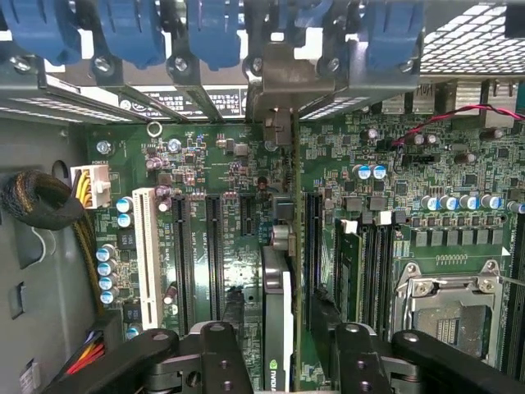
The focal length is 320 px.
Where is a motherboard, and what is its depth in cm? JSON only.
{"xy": [405, 234], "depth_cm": 21.0}
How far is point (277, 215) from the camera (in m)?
0.140
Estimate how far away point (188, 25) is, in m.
0.075
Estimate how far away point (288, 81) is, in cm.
8.7
